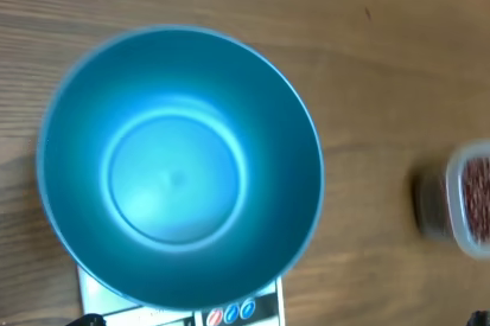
The width of the blue bowl at x=182, y=179 is 16 cm.
The blue bowl at x=182, y=179 is at a depth of 28 cm.
